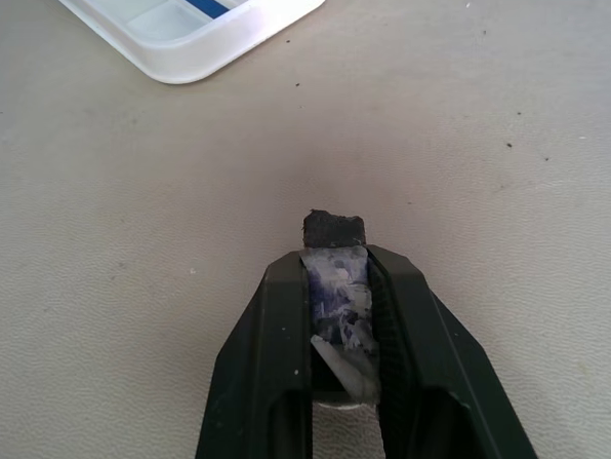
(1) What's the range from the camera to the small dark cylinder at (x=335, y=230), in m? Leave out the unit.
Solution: 0.094
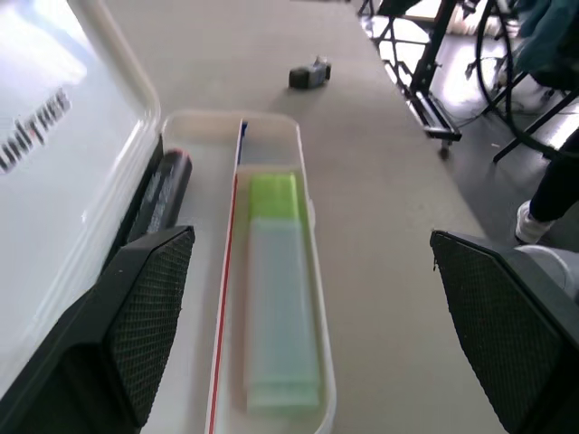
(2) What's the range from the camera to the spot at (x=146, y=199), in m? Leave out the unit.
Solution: 0.164
